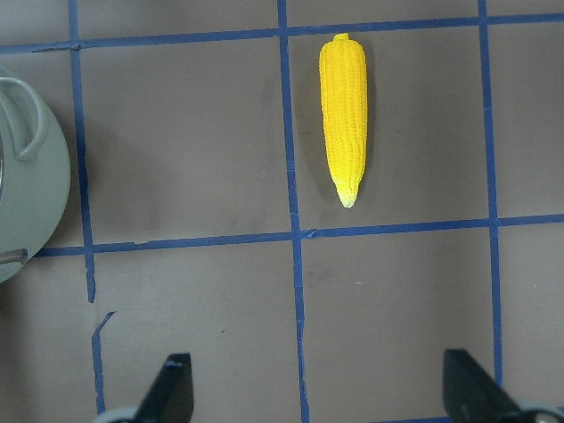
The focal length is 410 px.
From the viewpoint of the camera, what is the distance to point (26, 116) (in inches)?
14.76

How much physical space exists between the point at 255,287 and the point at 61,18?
38.4 centimetres

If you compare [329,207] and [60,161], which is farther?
[329,207]

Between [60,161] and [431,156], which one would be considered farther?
[431,156]

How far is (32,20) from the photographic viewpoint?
0.476 meters

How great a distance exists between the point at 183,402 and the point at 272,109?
394mm

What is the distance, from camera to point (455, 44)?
0.483m

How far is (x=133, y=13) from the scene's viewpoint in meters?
0.477

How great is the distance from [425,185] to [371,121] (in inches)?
3.89

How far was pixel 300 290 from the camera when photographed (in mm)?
491

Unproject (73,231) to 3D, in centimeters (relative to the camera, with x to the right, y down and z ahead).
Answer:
(-24.4, 2.4, 48.4)

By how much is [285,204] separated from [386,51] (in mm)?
214

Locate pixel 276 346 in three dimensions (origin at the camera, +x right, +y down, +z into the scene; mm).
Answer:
(-6, 161, 493)

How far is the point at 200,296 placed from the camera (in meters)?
0.490

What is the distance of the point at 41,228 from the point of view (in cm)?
42.2

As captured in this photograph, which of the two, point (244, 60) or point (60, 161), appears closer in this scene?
point (60, 161)

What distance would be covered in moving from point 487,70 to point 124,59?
425mm

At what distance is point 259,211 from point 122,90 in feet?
0.696

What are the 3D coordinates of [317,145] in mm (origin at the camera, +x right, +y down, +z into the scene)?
(42, -77, 485)

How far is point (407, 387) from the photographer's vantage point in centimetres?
49.6

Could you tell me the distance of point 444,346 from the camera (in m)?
0.495
